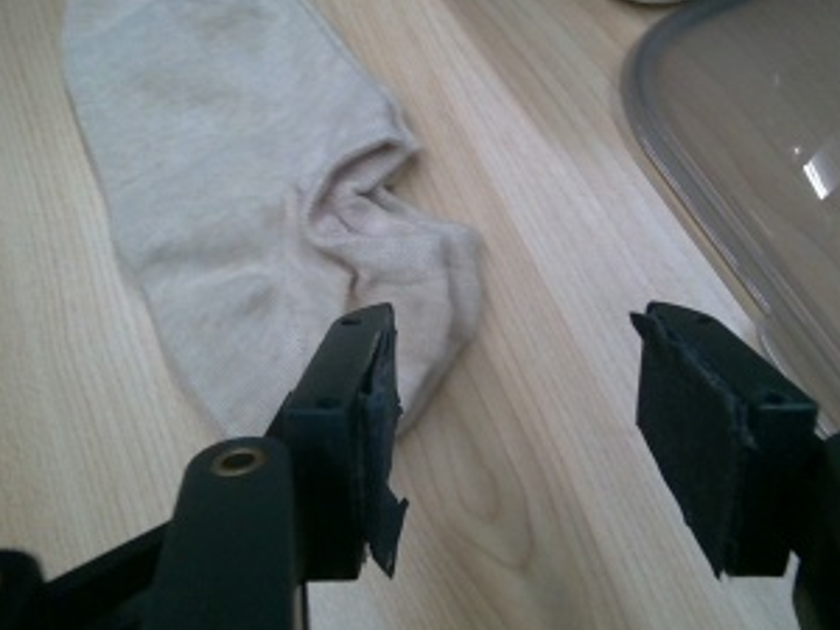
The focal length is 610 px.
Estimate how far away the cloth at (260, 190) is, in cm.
17.9
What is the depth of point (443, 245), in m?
0.174
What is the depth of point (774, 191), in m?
0.178
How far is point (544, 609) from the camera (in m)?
0.143
